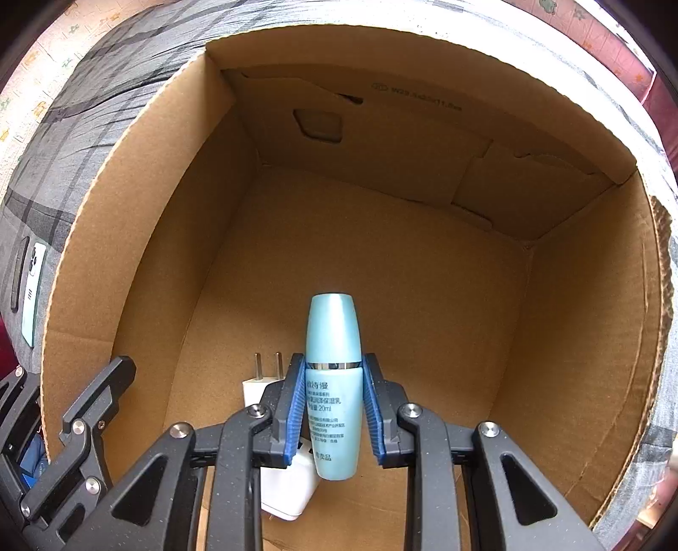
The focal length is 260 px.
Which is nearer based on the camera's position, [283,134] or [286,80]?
[286,80]

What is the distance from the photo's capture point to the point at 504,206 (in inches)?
4.86

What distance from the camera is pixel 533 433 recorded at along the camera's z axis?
0.083 meters

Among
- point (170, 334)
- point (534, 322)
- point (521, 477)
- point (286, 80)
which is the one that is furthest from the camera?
point (170, 334)

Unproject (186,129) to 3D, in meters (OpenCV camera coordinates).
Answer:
(-0.071, -0.079, 0.092)

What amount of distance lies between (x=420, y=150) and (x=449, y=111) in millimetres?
33

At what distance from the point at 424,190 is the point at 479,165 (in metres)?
0.044

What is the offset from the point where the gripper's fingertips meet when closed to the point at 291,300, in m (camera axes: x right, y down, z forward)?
(-0.027, -0.032, 0.027)

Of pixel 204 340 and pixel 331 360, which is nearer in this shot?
pixel 331 360

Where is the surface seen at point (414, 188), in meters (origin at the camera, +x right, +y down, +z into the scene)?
(0.049, -0.065, 0.146)

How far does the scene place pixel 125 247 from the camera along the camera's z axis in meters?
0.087

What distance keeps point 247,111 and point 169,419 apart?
0.715ft

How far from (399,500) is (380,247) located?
0.167m

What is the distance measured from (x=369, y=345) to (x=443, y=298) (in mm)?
53

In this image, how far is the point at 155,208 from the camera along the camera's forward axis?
0.095 meters

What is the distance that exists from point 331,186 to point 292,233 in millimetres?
41

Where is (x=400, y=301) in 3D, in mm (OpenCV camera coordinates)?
(39, 4, 149)

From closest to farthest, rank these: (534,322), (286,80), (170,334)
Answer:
(286,80) < (534,322) < (170,334)

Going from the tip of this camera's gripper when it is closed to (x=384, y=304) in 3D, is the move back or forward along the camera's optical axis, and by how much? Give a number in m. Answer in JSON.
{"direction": "forward", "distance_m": 0.021}

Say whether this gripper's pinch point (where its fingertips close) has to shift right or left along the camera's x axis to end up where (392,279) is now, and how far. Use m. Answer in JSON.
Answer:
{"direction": "right", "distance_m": 0.033}

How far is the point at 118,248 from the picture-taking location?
8.3 centimetres

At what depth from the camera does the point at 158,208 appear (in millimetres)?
96

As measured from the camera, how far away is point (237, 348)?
155mm

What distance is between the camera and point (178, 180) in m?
0.101

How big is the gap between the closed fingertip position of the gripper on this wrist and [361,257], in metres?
0.066

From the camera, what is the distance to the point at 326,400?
0.328 feet
